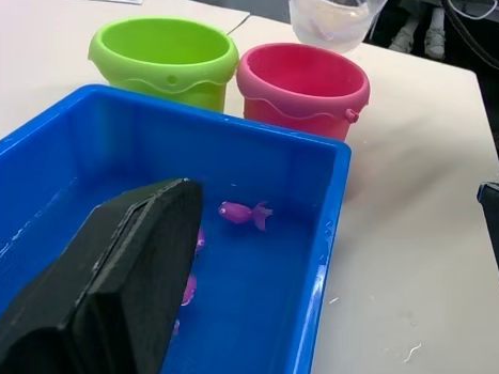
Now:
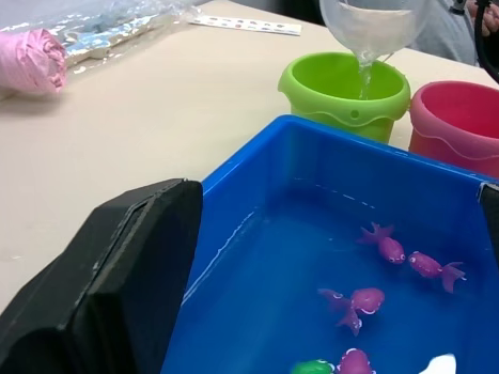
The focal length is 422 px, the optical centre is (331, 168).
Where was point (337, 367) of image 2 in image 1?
hidden
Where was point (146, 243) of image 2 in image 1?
on the gripper
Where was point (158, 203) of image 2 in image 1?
on the gripper
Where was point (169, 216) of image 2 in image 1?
on the gripper
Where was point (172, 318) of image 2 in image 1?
on the gripper
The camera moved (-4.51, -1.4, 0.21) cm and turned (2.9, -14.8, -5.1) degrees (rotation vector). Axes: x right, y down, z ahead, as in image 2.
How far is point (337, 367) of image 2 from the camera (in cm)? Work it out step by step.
Same point in image 1: hidden, so can't triangulate
Depth by eye ≈ 22.3 cm
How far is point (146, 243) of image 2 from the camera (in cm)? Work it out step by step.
Same point in image 1: it moves with the camera, so can't triangulate
Depth by eye ≈ 6.5 cm
